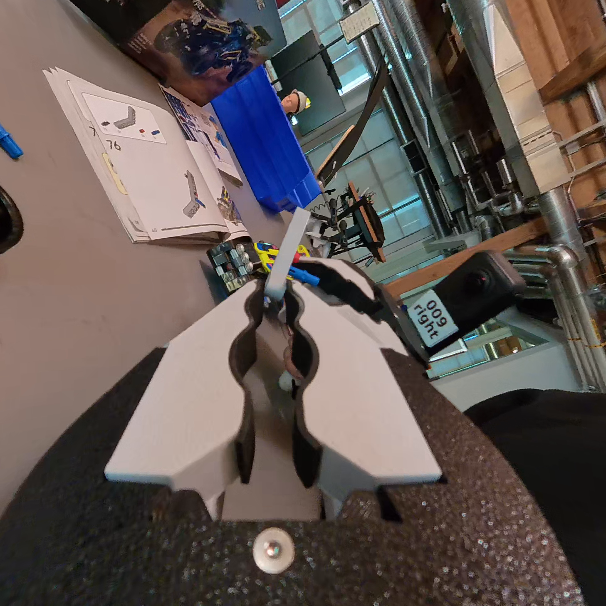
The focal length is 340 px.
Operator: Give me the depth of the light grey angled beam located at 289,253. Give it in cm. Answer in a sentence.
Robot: The estimated depth of the light grey angled beam located at 289,253 from the camera is 15.6 cm.
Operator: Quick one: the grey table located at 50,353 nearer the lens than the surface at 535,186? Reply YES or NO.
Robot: YES
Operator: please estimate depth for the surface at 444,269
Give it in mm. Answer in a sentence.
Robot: In this image, the depth of the surface at 444,269 is roughly 4125 mm.
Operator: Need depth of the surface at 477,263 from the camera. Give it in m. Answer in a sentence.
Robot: The camera sees the surface at 477,263 at a depth of 0.264 m.
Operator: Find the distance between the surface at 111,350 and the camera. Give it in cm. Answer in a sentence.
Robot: The camera sees the surface at 111,350 at a depth of 14.1 cm.
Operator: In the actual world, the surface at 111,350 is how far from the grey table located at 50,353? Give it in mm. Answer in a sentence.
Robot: From the surface at 111,350 to the grey table located at 50,353 it is 28 mm.
